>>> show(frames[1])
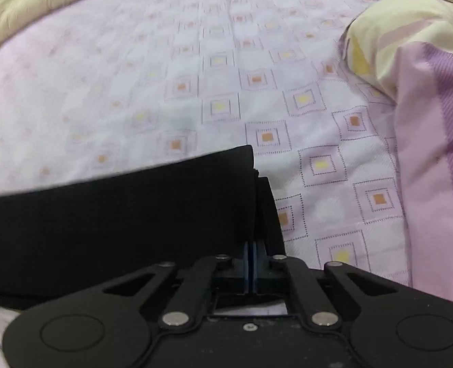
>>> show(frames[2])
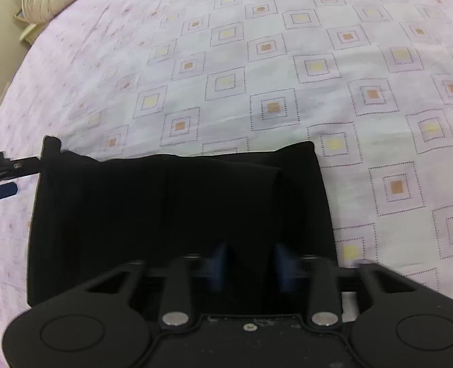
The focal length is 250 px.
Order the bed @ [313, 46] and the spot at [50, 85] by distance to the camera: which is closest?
The bed @ [313, 46]
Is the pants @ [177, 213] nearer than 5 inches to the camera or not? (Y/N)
N
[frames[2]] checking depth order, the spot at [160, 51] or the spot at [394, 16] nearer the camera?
The spot at [394, 16]
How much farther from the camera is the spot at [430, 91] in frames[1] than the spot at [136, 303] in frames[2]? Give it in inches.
3.3 inches
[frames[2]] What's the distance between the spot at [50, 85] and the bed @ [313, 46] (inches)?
About 18.8 inches
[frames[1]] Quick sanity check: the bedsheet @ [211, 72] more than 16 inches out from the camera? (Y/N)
N
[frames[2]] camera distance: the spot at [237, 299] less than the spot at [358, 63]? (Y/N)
Y
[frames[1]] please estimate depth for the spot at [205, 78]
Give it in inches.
About 10.3 inches
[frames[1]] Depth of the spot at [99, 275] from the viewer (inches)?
About 6.2 inches
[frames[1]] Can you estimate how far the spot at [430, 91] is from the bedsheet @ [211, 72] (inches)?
About 8.8 inches
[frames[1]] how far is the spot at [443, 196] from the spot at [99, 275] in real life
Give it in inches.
About 10.1 inches
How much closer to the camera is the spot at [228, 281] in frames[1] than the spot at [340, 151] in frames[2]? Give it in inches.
3.0 inches
